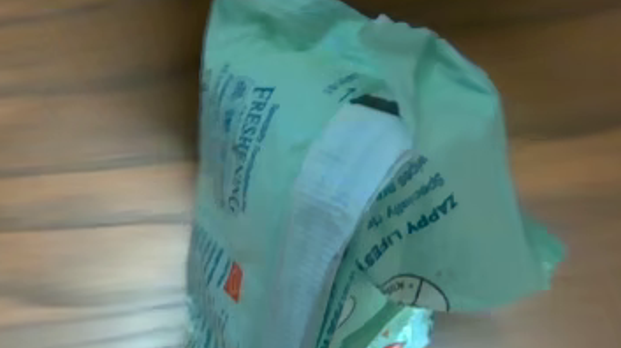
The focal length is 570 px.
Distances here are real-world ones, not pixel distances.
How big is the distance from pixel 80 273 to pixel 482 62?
4.18 inches

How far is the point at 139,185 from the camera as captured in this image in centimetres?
13.1

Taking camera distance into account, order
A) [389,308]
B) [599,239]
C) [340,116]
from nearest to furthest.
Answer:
[340,116]
[389,308]
[599,239]

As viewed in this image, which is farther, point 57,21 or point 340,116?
point 57,21

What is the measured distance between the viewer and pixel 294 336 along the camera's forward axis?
0.08m

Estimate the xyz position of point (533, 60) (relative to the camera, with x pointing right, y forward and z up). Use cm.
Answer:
(4.8, 13.0, 2.4)

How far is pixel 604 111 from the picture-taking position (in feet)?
0.44

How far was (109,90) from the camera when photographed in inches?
4.98

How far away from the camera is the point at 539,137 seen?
0.13 m

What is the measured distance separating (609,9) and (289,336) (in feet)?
0.33

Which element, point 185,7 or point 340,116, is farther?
point 185,7

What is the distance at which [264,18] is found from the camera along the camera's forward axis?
104mm

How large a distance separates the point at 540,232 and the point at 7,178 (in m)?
0.13

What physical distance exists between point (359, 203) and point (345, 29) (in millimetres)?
37

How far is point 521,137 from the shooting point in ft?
0.44

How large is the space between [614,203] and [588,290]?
0.073 ft

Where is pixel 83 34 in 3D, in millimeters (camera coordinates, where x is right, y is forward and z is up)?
(-50, 124, 31)

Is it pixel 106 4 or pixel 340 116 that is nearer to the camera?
pixel 340 116

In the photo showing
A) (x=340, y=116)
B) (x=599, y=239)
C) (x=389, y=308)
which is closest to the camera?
(x=340, y=116)

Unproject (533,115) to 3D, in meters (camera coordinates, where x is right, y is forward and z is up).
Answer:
(0.049, 0.133, 0.013)

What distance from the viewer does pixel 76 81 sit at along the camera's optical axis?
0.13m

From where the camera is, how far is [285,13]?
0.338ft

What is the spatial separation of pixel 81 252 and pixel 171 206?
26mm
